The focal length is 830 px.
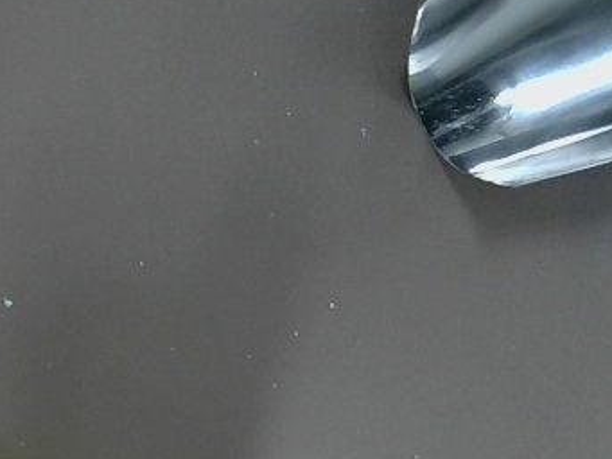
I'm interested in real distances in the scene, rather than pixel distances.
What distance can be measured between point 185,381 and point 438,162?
0.12 metres

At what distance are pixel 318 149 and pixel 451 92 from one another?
5.0 cm

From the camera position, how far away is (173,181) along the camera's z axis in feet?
0.99

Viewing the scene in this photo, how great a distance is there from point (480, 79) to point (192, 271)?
0.12m

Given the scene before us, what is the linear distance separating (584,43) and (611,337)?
100 mm

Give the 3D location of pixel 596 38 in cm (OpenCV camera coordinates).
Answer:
(9.4, -6.2, 27.6)

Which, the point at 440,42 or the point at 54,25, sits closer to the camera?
the point at 440,42

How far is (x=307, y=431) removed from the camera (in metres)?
0.29

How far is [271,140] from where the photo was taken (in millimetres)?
300

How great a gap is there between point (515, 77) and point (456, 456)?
132 millimetres

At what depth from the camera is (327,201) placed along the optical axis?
29.8 centimetres

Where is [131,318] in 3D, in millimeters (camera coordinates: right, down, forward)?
(-63, 32, 299)

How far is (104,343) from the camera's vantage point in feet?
0.98

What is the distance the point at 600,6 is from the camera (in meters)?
0.28

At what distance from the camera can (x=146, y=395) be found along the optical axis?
297 millimetres

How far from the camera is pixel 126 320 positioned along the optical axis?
0.30 metres

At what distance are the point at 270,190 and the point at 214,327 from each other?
0.05 meters

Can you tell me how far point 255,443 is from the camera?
0.29 metres

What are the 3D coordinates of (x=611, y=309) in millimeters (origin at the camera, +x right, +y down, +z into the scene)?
(107, 28, 291)
